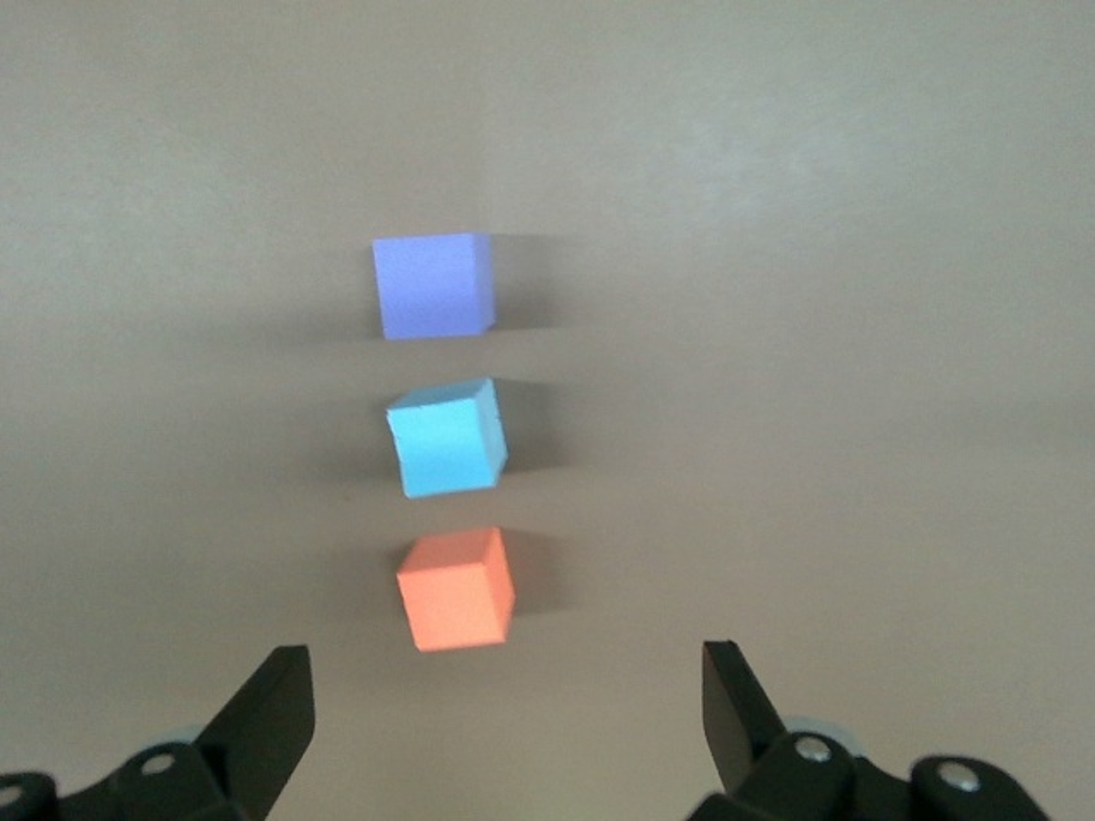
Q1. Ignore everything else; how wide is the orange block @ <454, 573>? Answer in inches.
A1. approximately 3 in

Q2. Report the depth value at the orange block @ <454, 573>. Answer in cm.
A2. approximately 45 cm

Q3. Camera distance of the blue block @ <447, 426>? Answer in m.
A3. approximately 0.42 m

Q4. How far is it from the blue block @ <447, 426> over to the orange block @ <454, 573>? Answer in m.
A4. approximately 0.10 m

